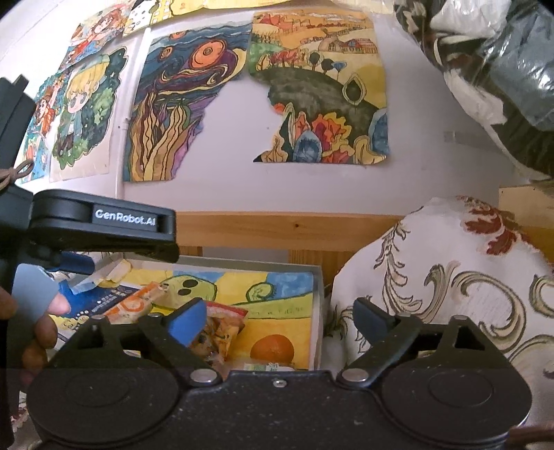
Can you tell how far point (324, 200) is from the camera?
=> Approx. 17.0 inches.
Depth estimate for point (391, 126), please.
=> Approx. 16.0 inches.
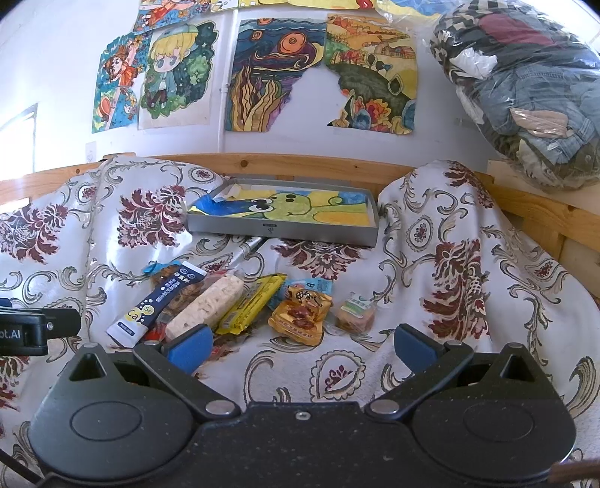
Can you tell how far point (235, 101) is from the camera?
=> Approx. 26.8 inches.
Depth estimate for point (116, 102), please.
=> Approx. 27.0 inches.
